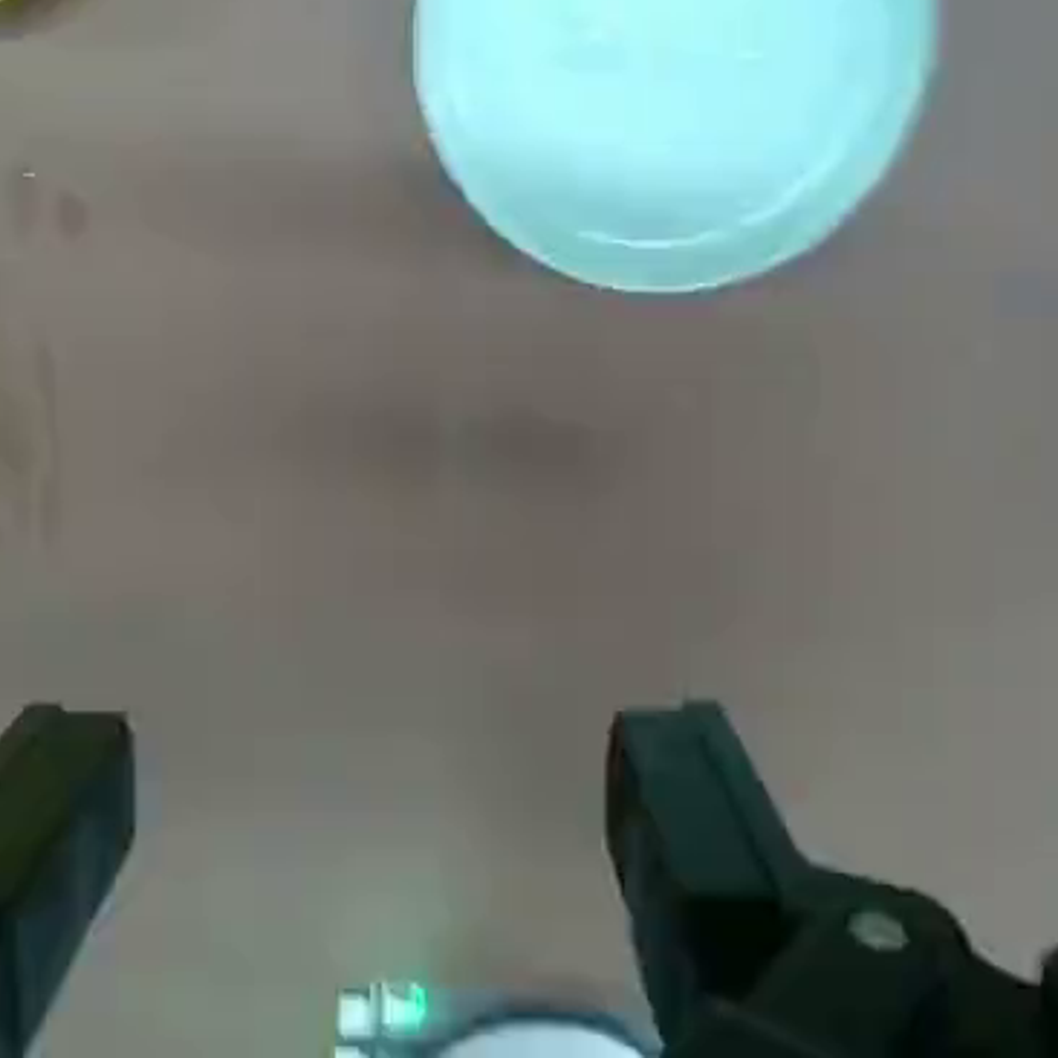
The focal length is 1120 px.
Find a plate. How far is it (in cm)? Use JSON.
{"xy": [674, 10], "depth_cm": 41.2}
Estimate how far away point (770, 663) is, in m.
0.508
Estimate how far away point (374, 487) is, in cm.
48.4
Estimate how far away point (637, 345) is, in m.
0.458
